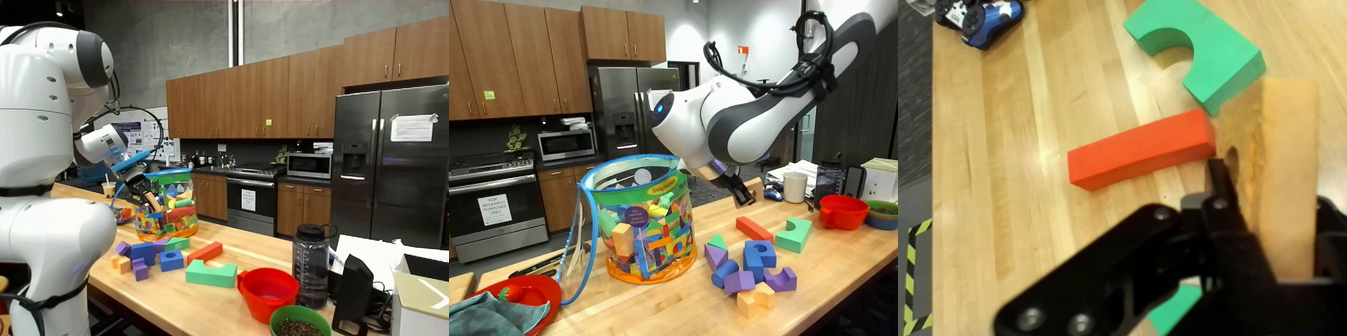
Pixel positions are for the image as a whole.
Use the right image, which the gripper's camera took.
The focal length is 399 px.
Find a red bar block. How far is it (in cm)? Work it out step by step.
Location: (1143, 148)
Edge pixels: (1133, 128), (1146, 174)
Span in the image = √((1146 − 1133)² + (174 − 128)²) = 48 px
Physical span ≈ 5.0 cm
Depth = focal length × physical span ÷ span in the image = 399 × 5.0 ÷ 48 = 41.6 cm
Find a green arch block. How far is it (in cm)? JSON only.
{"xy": [1217, 45], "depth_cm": 39.5}
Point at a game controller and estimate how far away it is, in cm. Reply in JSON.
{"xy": [982, 15], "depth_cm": 54.2}
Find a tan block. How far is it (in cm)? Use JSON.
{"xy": [1290, 164], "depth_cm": 11.5}
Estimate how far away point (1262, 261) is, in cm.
9.2
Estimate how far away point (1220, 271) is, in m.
0.09
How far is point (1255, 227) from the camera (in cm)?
11.7
